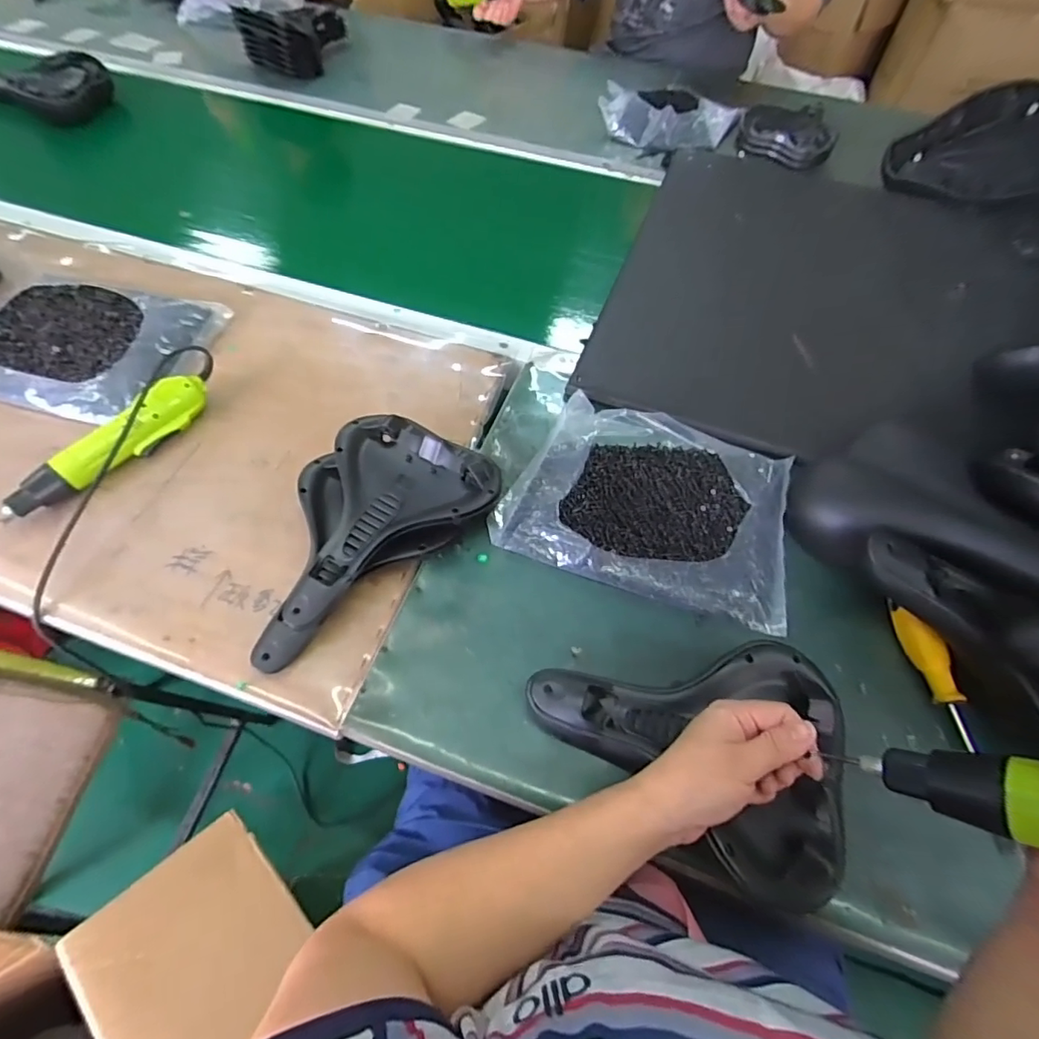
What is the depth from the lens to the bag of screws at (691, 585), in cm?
59.6
